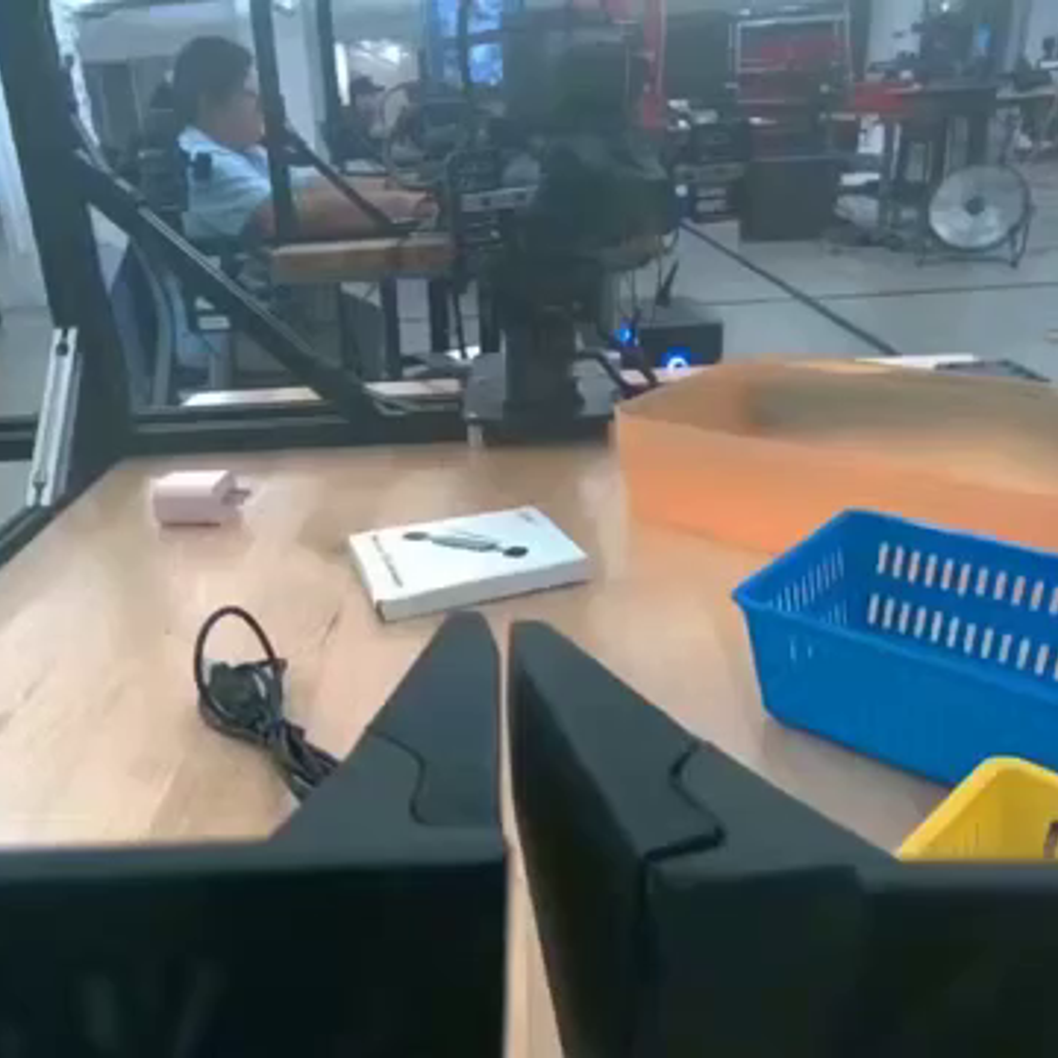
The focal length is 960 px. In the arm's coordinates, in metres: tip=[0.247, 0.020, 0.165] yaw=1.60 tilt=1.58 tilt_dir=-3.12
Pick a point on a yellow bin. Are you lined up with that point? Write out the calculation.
Yellow bin: at (1015, 812)
Spot straight below the gripper: below the image
Gap right in the image ≈ 0.148 m
Gap up in the image ≈ 0.130 m
Image right, in the arm's axes = (cos(yaw), sin(yaw)) = (cos(1.60), sin(1.60)) = (-0.029, 1.000)
Image up, in the arm's axes = (-sin(yaw), cos(yaw)) = (-1.000, -0.029)
Move = gap right × image right + gap up × image up = 0.148 × (-0.029, 1.000) + 0.130 × (-1.000, -0.029) = (-0.134, 0.144) m
Goal = tip + move = (0.247, 0.020) + (-0.134, 0.144) = (0.113, 0.164) m
Length of the move = √((-0.134)² + 0.144²) = 0.197 m
Lined up (within 0.02 m)? 0.197 ≥ 0.02, so no
